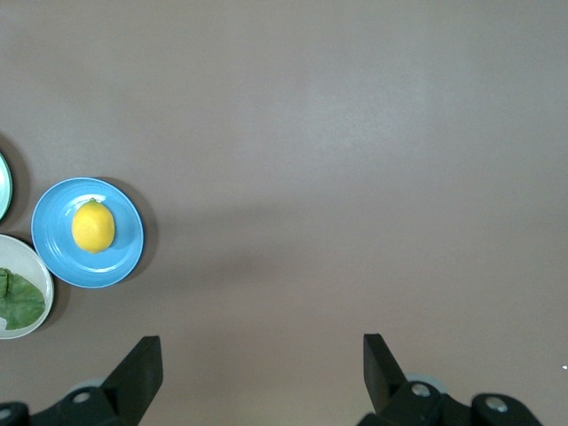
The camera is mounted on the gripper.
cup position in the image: no cup in view
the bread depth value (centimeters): not found
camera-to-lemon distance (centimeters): 56
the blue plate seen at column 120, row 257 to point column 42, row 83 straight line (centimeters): 33
